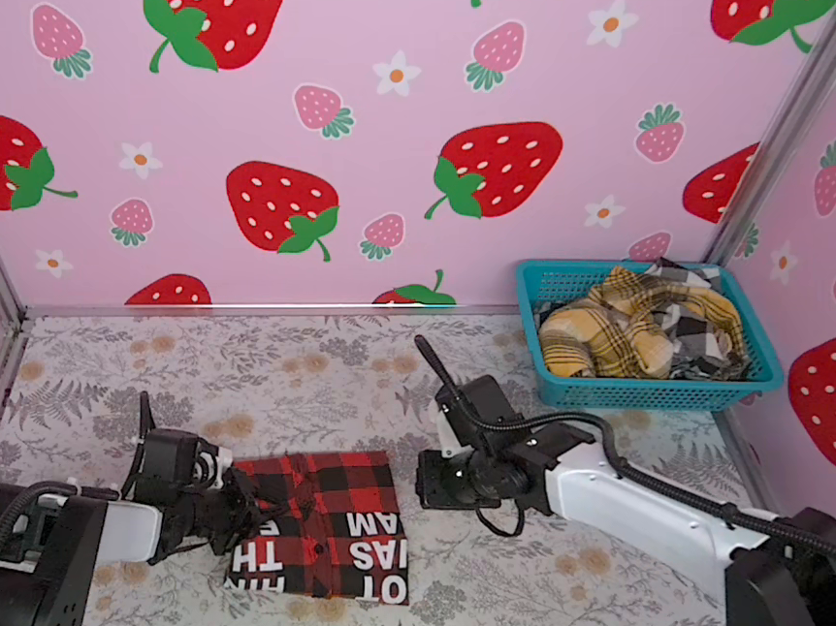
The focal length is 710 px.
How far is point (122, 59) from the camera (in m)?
0.935
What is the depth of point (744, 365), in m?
1.061
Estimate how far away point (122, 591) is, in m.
0.916
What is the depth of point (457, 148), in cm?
104.2
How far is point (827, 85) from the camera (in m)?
0.924
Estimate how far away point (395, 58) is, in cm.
94.0
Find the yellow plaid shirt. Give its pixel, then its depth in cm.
(628, 328), 107.6 cm
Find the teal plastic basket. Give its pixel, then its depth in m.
(601, 328), 1.061 m
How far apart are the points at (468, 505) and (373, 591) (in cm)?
18.4
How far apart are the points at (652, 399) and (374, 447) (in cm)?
42.5
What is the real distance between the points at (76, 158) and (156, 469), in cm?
52.0
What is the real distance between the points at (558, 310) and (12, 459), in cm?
85.8
